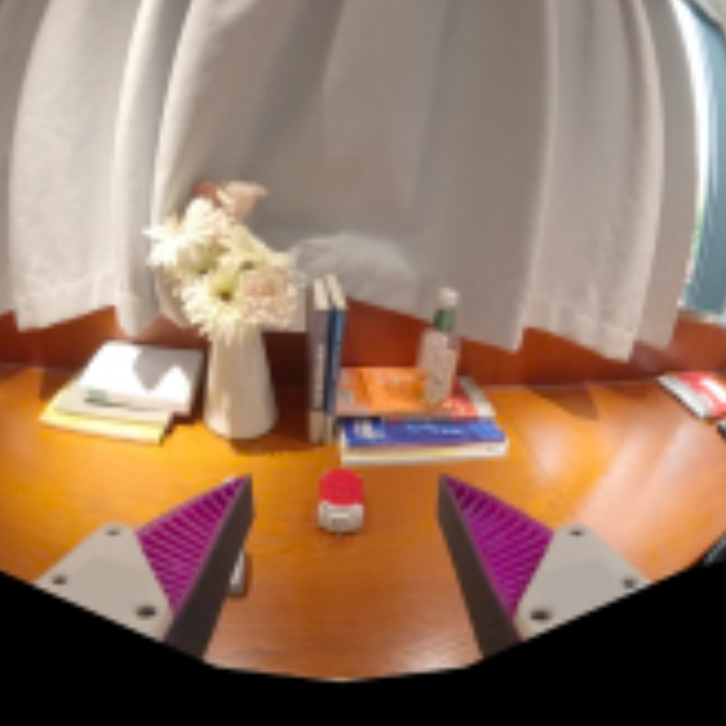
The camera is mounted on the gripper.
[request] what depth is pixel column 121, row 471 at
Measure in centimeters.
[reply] 50.4
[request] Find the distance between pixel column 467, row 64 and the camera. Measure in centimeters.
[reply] 50.9
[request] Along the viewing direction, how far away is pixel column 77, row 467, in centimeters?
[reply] 48.3
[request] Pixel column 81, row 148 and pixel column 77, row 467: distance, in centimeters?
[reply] 54.2
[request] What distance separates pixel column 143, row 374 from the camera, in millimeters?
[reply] 629
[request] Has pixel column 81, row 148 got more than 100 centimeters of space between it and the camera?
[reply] no
